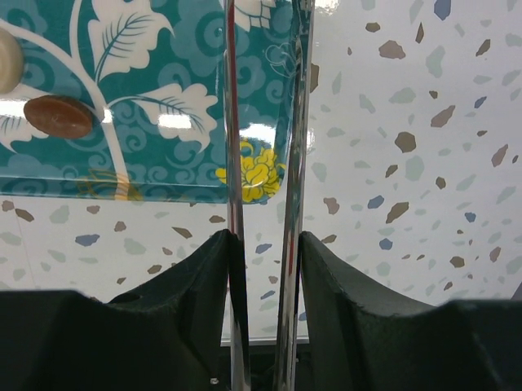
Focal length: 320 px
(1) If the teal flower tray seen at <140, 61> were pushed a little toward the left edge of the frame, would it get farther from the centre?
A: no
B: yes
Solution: B
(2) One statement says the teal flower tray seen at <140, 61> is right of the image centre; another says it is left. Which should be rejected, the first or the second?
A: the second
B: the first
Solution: B
